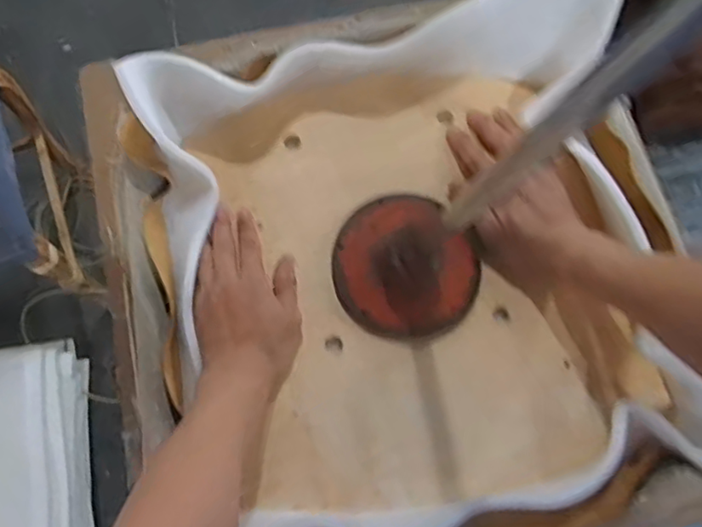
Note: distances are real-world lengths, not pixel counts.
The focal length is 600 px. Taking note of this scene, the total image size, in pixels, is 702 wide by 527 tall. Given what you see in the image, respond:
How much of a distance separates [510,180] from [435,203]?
2.98 inches

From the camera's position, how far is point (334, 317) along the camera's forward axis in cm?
60.9

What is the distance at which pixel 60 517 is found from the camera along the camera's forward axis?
1.152m

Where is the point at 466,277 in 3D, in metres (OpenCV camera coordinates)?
(0.110, 0.012, 0.623)

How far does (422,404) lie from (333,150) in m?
0.276

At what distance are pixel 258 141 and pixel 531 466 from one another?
41.4cm

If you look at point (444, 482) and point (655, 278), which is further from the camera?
point (444, 482)

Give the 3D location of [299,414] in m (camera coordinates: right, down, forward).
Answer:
(-0.051, 0.142, 0.580)

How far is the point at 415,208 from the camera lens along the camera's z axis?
2.012 feet

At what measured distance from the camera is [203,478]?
0.404 meters

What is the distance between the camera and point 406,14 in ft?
2.410

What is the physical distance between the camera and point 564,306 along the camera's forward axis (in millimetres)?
652

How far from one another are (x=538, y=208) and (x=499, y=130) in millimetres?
100

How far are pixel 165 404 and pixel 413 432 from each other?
0.773 feet

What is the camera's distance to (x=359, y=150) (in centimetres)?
65.6

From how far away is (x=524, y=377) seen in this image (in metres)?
0.626

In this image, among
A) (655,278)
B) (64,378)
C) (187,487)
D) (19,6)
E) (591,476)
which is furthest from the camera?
(19,6)

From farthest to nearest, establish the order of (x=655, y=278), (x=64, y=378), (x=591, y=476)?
(x=64, y=378)
(x=591, y=476)
(x=655, y=278)

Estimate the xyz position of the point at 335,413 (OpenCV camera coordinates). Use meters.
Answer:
(-0.018, 0.142, 0.591)

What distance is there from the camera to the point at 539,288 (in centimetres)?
63.6

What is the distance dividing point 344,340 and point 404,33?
332mm

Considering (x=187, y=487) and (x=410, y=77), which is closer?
(x=187, y=487)

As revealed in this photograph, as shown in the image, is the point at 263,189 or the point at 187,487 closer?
the point at 187,487
